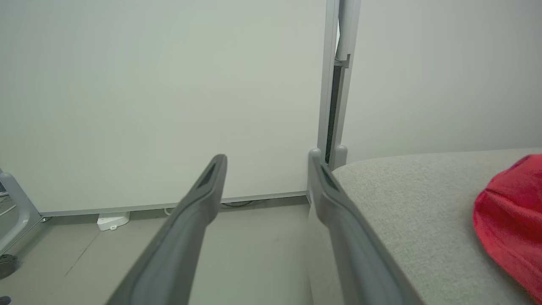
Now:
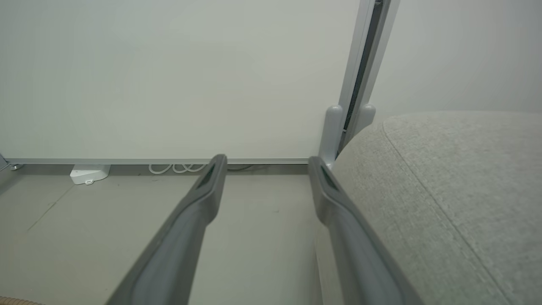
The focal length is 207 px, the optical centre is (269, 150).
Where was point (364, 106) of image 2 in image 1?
[337, 146]
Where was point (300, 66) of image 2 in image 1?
[283, 123]
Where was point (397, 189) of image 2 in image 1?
hidden
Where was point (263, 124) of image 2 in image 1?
[259, 168]
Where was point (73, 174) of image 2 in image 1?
[99, 222]
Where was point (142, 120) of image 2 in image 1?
[162, 173]
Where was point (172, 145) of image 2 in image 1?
[185, 190]
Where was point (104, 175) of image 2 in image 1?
[126, 220]
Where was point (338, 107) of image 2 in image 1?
[318, 150]
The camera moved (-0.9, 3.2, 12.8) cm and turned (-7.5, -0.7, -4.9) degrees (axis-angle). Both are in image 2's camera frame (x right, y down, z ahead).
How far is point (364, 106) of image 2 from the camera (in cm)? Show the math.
Same point in image 1: (337, 146)
Lens distortion: small
Corrected for the turn = (337, 146) rotated by (7.5, 0.7, 4.9) degrees = (342, 125)
Parallax in x = 342 − 364 = -22 px
Pixels from centre = 342 − 269 = 73 px
Depth = (focal length × move right − pixels from centre × move ahead) ÷ parallax = (207 × (-0.9) − 73 × 12.8) ÷ (-22) = (-186.3 − 934.4) ÷ (-22) = -1120.7 ÷ (-22) = 50.9 cm
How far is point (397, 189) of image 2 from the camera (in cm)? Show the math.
Same point in image 1: hidden, so can't triangulate
Estimated depth ≈ 16.7 cm
